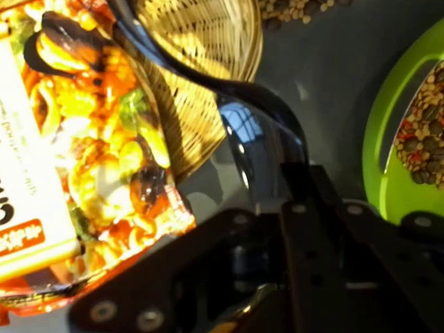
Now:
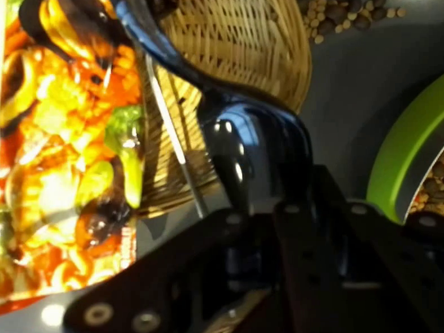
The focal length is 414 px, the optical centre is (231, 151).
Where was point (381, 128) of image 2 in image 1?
[376, 94]
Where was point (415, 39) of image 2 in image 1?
[398, 7]
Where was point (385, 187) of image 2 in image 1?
[372, 145]
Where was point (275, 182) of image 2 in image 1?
moved
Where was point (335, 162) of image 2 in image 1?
[337, 130]
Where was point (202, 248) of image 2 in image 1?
on the gripper
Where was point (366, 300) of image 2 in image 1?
on the gripper
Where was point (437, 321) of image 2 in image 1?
on the gripper
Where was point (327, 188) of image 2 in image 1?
on the gripper
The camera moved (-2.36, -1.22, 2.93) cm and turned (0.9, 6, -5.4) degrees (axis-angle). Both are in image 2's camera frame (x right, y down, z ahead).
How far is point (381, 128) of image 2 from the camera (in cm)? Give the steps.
In image 1: (376, 94)
Lens distortion: small
Corrected for the turn = (376, 94) rotated by (-0.9, -6, 5.4) degrees = (333, 114)
Shift in x = 333 - 381 = -48 px
Pixels from centre = 333 - 231 = 102 px
Depth = (focal length · move right - pixels from centre · move ahead) / shift = (414 · (-2.36) - 102 · 2.93) / (-48) = (-977.04 - 298.86) / (-48) = -1275.9 / (-48) = 26.6 cm
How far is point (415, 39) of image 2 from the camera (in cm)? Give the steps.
In image 1: (398, 7)
Lens distortion: small
Corrected for the turn = (398, 7) rotated by (-0.9, -6, 5.4) degrees = (361, 33)
Shift in x = 361 - 415 = -54 px
Pixels from centre = 361 - 231 = 130 px
Depth = (focal length · move right - pixels from centre · move ahead) / shift = (414 · (-2.36) - 130 · 2.93) / (-54) = (-977.04 - 380.9) / (-54) = -1357.94 / (-54) = 25.1 cm
